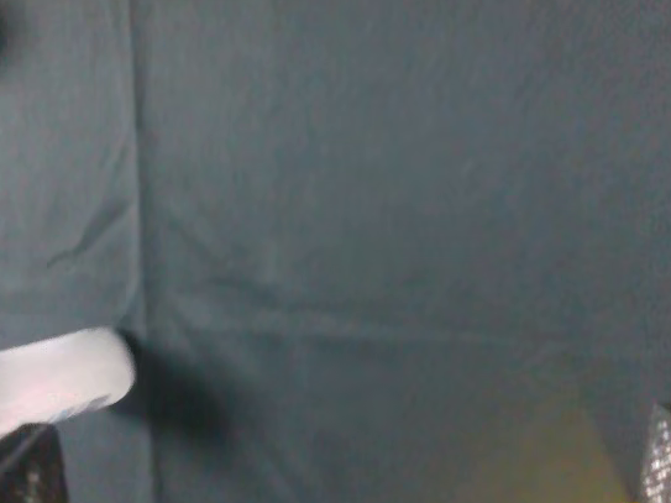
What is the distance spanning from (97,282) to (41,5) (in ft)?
0.497

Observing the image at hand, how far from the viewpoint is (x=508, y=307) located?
0.304 metres

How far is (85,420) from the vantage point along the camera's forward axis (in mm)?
405

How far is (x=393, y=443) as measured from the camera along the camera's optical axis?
0.328 metres

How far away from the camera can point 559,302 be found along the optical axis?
0.296m

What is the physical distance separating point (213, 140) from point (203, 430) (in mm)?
143

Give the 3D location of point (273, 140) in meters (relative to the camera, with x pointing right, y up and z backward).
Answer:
(-0.029, 0.051, -0.347)

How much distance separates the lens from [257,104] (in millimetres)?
349

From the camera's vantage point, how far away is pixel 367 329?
0.332 m

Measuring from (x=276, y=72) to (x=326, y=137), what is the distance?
0.130 feet

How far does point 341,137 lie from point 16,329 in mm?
223

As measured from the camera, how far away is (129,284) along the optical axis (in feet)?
1.270

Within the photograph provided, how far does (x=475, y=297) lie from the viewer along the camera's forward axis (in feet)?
1.018

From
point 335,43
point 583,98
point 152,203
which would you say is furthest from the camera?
point 152,203

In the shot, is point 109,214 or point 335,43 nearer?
point 335,43

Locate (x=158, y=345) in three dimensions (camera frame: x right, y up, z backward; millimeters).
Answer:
(-89, -48, -381)

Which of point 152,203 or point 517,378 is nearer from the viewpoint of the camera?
point 517,378

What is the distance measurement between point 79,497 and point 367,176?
0.240 meters

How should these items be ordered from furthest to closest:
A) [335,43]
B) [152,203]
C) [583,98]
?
[152,203]
[335,43]
[583,98]

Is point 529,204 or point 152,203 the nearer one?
point 529,204

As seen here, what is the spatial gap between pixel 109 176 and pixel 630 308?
0.257 m

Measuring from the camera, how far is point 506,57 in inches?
11.71

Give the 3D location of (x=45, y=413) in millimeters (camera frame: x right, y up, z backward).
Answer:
(-125, -70, -325)
